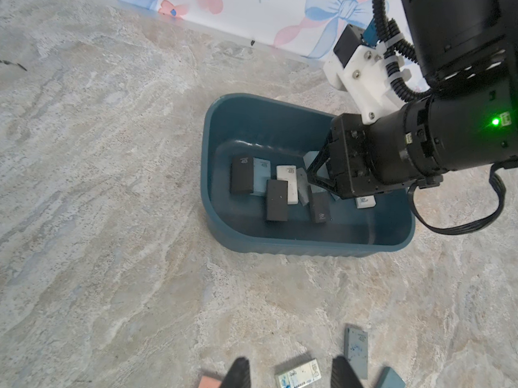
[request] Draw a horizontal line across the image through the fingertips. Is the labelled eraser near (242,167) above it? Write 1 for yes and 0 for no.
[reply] 1
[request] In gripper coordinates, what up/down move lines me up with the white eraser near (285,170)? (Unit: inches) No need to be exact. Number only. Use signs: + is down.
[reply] 1
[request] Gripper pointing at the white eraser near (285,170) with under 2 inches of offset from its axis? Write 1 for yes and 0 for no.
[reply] 1
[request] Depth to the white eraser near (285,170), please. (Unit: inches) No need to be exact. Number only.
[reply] 13
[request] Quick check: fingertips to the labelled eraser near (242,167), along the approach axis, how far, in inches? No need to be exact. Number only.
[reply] 10
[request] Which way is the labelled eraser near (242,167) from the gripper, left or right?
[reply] left
